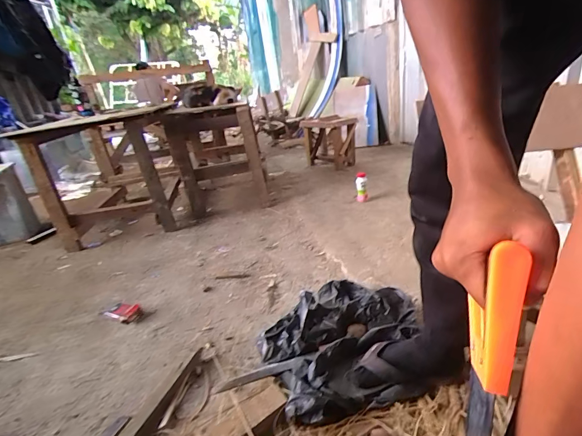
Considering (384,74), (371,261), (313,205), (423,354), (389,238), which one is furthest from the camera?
(384,74)

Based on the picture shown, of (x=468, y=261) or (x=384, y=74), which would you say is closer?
(x=468, y=261)

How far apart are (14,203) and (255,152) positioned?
126.9 centimetres

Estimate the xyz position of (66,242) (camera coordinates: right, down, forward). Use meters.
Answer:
(-1.012, 0.113, 1.595)

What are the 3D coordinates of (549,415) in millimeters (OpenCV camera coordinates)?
(150, 115, 184)

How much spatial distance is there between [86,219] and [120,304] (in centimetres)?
75.4

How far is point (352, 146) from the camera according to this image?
2.248 m

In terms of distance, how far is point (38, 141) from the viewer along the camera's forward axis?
59.10 inches

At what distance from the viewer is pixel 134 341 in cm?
96.4

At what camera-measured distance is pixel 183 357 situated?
82.9 cm

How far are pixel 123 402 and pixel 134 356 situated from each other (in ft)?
0.489

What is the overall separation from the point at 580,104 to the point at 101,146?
2.475 metres

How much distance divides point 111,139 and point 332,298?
2.242 meters

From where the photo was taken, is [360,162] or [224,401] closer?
[224,401]

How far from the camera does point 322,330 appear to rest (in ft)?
2.557

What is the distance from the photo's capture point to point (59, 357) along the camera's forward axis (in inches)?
37.20

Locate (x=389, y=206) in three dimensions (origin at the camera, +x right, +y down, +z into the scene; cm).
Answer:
(46.2, -5.3, 152.8)

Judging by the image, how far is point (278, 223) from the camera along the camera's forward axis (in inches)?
62.60

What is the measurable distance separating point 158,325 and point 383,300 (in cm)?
65.7

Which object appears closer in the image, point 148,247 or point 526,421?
point 526,421

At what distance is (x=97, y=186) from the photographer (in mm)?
2595

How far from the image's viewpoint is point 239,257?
1.323 metres

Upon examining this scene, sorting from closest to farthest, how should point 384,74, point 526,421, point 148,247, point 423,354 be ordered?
point 526,421, point 423,354, point 148,247, point 384,74
